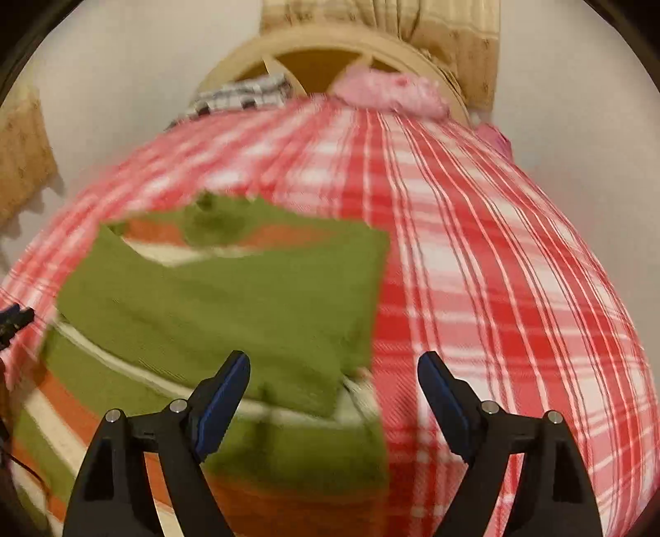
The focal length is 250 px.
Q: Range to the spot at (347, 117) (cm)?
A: approximately 77.1 cm
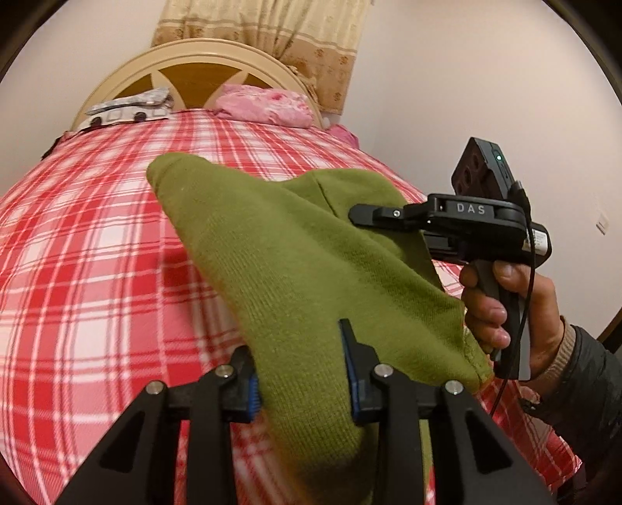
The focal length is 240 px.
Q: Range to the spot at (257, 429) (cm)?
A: approximately 14.3 cm
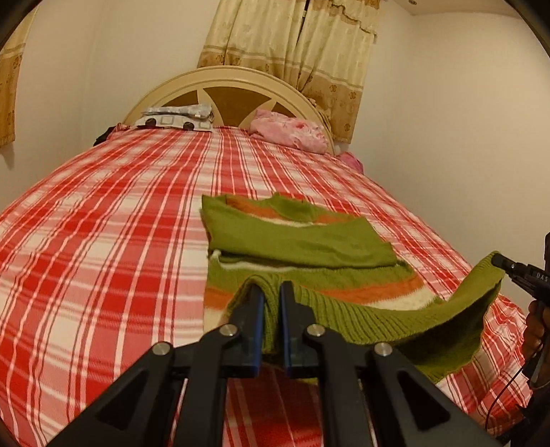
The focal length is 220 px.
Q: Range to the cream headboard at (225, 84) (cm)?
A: approximately 148.3 cm
